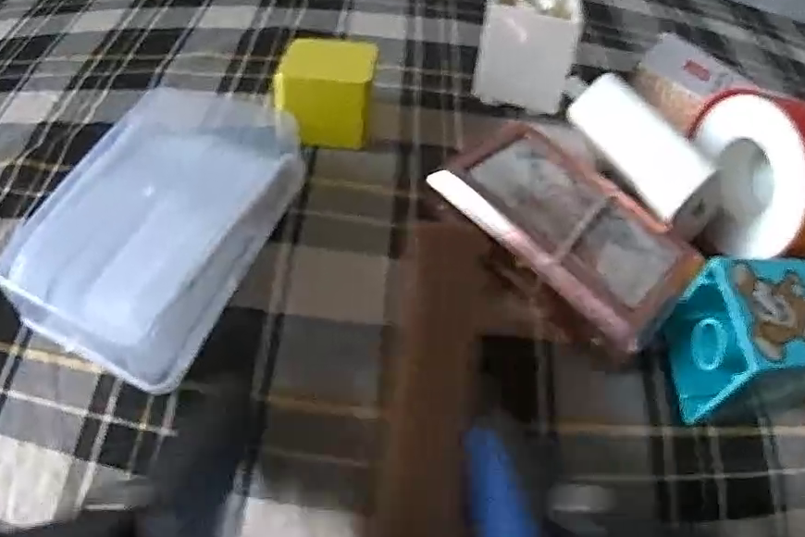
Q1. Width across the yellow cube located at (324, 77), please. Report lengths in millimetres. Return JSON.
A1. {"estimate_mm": 29}

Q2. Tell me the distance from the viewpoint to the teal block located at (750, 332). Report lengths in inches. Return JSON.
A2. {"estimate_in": 4.1}

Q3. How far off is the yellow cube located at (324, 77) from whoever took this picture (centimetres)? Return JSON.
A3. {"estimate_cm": 16.4}

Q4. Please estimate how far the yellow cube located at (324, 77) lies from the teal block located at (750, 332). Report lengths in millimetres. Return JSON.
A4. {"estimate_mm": 134}

